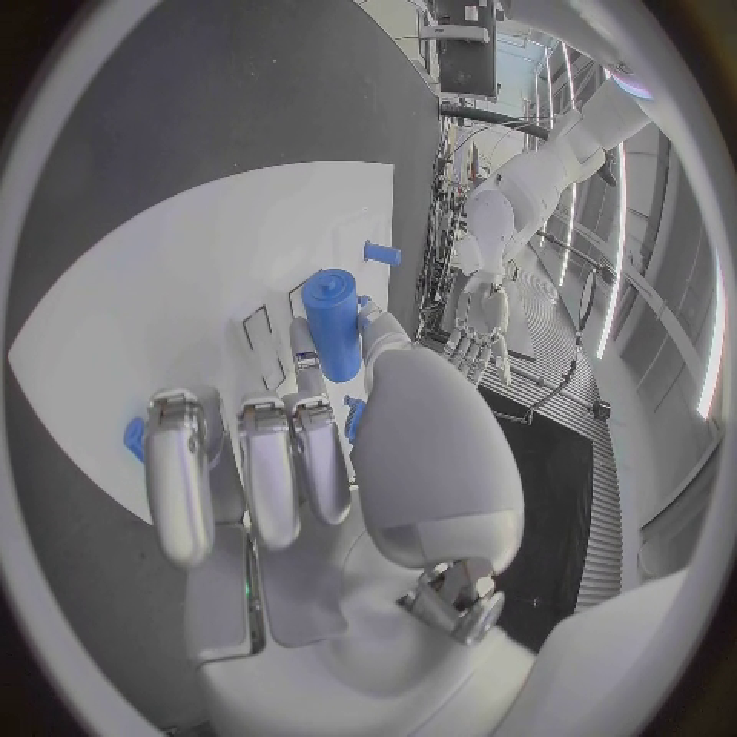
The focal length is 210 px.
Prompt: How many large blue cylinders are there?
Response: Just one.

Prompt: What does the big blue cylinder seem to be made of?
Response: It seems to be made of plastic.

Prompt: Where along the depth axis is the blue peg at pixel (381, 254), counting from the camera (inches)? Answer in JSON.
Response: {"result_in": 8.9}

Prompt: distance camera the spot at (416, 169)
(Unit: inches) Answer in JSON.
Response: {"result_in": 13.7}

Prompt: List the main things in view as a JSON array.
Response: ["robot hand in the foreground", "second robot arm and hand", "blue cylinder", "small blue pieces", "white table", "strip lights"]

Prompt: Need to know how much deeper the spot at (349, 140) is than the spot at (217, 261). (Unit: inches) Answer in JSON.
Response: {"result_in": 2.5}

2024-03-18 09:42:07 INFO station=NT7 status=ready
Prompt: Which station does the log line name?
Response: NT7

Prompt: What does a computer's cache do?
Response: It keeps often-used data close at hand so it can be fetched faster.

